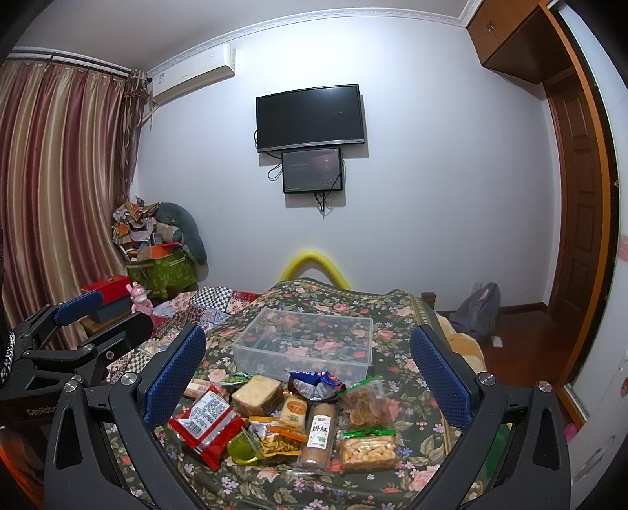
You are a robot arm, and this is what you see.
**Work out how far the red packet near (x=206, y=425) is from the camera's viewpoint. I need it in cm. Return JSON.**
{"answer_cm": 25.7}

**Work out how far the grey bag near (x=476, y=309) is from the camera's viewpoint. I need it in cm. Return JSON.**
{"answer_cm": 123.9}

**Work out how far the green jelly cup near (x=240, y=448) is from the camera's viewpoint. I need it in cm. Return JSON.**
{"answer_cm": 23.6}

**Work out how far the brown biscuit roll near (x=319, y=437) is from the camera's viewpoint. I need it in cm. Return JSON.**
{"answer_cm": 26.2}

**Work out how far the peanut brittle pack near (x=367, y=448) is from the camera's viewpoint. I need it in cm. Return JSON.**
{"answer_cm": 24.0}

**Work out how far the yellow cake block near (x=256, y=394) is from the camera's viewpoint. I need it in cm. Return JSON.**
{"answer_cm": 34.3}

